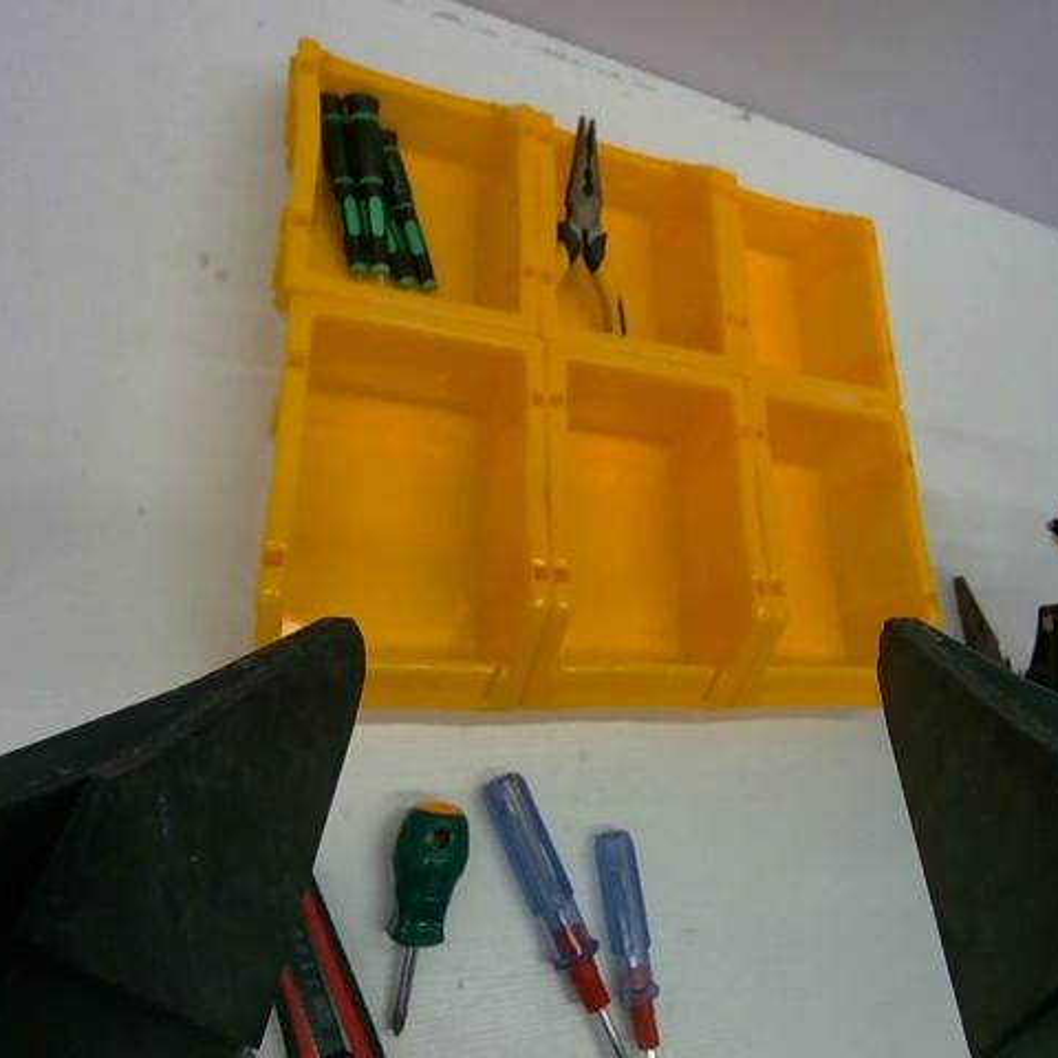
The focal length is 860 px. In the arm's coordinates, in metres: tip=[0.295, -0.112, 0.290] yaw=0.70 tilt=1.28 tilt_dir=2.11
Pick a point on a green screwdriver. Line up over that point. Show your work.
Green screwdriver: pixel (433, 843)
Going straight down, the gripper lands at: (343, 775)
Gap right in the image ≈ 0.037 m
Gap up in the image ≈ -0.030 m
Image right, in the arm's axes = (cos(yaw), sin(yaw)) = (cos(0.70), sin(0.70)) = (0.765, 0.644)
Image up, in the arm's axes = (-sin(yaw), cos(yaw)) = (-0.644, 0.765)
Move = gap right × image right + gap up × image up = 0.037 × (0.765, 0.644) + (-0.030) × (-0.644, 0.765) = (0.048, 0.001) m
New position = tip + move = (0.295, -0.112) + (0.048, 0.001) = (0.343, -0.111) m
Length of the move = √(0.048² + 0.001²) = 0.048 m
Lined up before moving (within 0.02 m)? 0.048 ≥ 0.02, so no
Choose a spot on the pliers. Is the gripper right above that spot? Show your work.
Pliers: pixel (580, 230)
Going straight down, the gripper lands at: (343, 775)
Gap right in the image ≈ 0.091 m
Gap up in the image ≈ 0.310 m
Image right, in the arm's axes = (cos(yaw), sin(yaw)) = (cos(0.70), sin(0.70)) = (0.765, 0.644)
Image up, in the arm's axes = (-sin(yaw), cos(yaw)) = (-0.644, 0.765)
Move = gap right × image right + gap up × image up = 0.091 × (0.765, 0.644) + 0.310 × (-0.644, 0.765) = (-0.130, 0.296) m
New position = tip + move = (0.295, -0.112) + (-0.130, 0.296) = (0.165, 0.184) m
Length of the move = √((-0.130)² + 0.296²) = 0.323 m
Lined up (within 0.02 m)? 0.323 ≥ 0.02, so no
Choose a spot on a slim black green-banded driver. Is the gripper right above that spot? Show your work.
Slim black green-banded driver: pixel (364, 126)
Going straight down, the gripper lands at: (343, 775)
Gap right in the image ≈ -0.035 m, after correcting for the viewing angle (in raw pixels, the point is right of the landing spot)
Gap up in the image ≈ 0.333 m
Image right, in the arm's axes = (cos(yaw), sin(yaw)) = (cos(0.70), sin(0.70)) = (0.765, 0.644)
Image up, in the arm's axes = (-sin(yaw), cos(yaw)) = (-0.644, 0.765)
Move = gap right × image right + gap up × image up = -0.035 × (0.765, 0.644) + 0.333 × (-0.644, 0.765) = (-0.241, 0.232) m
New position = tip + move = (0.295, -0.112) + (-0.241, 0.232) = (0.054, 0.120) m
Length of the move = √((-0.241)² + 0.232²) = 0.335 m
Lined up (within 0.02 m)? 0.335 ≥ 0.02, so no
